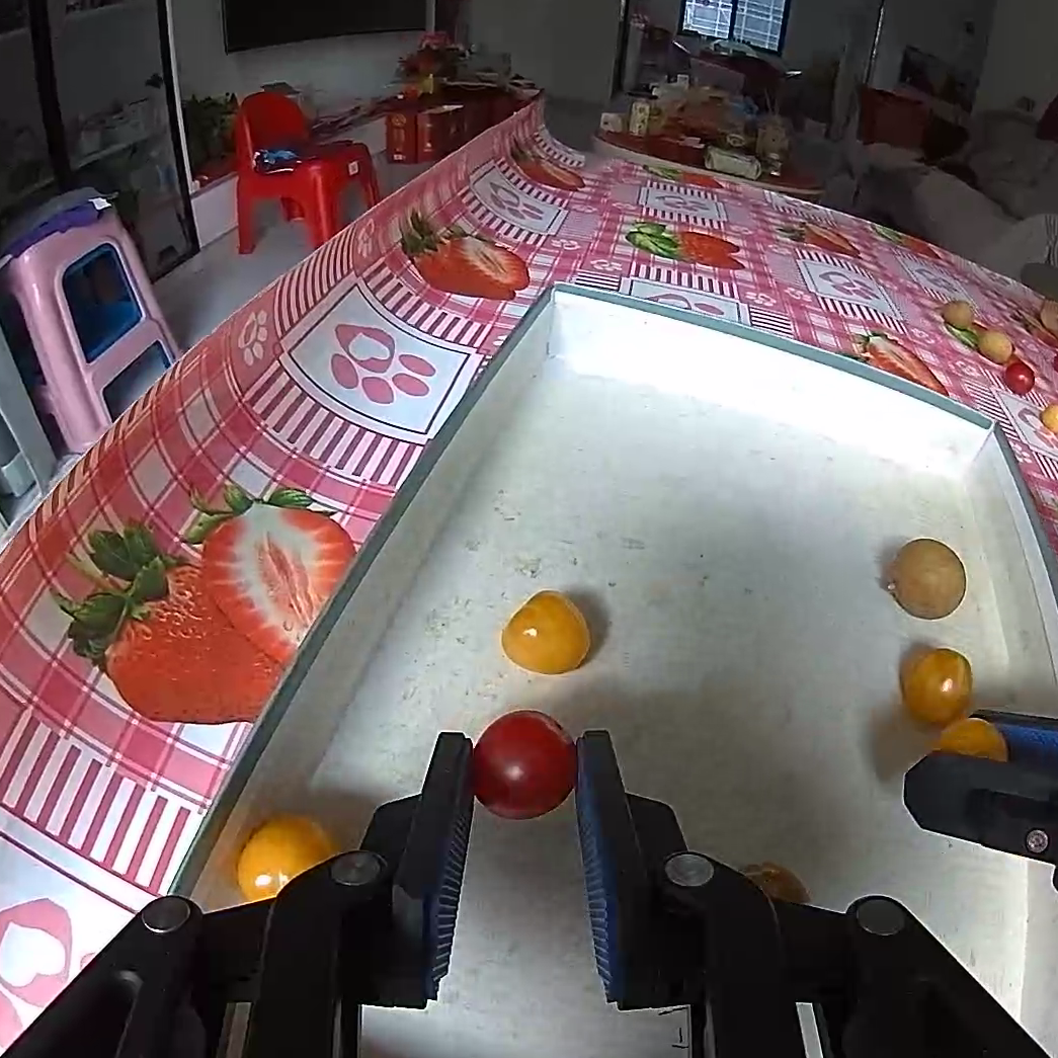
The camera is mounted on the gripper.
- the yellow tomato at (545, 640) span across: 0.8in.
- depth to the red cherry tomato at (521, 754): 4.4in.
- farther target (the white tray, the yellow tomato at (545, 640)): The white tray.
